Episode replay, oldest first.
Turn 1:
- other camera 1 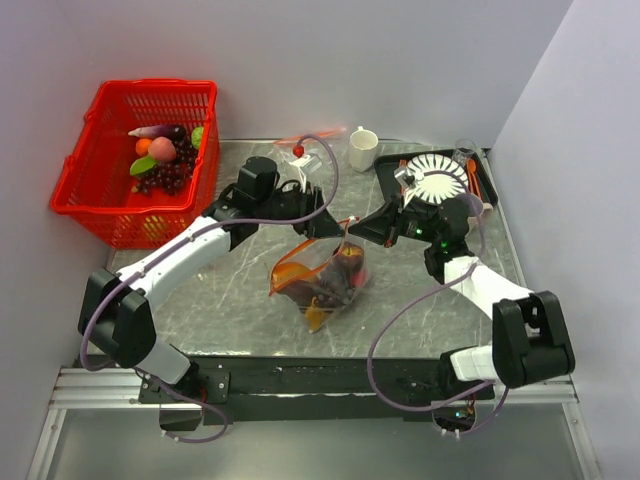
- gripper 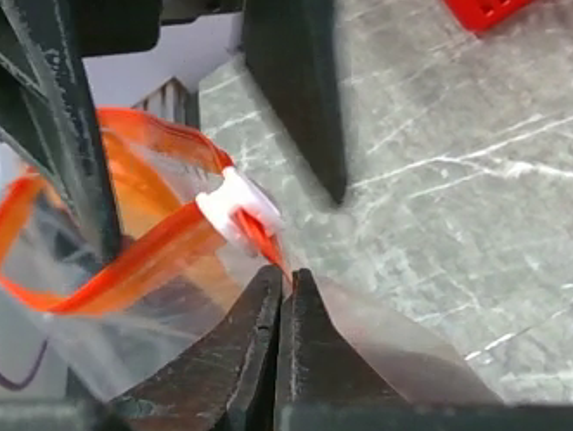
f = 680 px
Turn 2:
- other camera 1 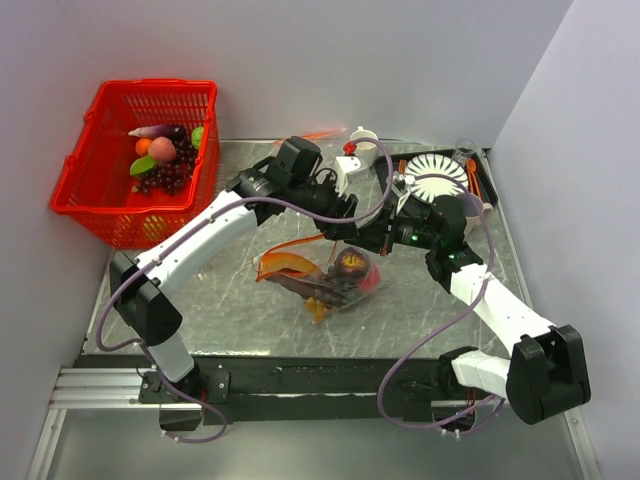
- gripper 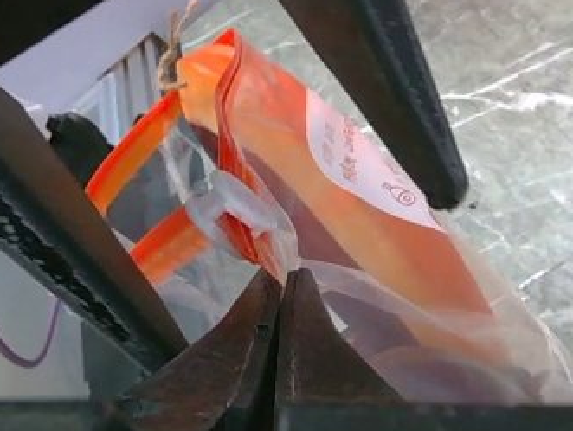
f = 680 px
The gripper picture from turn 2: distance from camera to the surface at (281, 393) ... 3 inches
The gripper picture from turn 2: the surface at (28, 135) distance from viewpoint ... 5 inches
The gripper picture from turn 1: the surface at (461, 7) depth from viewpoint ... 21 inches
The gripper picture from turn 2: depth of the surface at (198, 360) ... 4 inches
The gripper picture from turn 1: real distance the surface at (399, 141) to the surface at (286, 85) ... 15 inches
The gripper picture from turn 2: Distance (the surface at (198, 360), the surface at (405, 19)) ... 2 inches
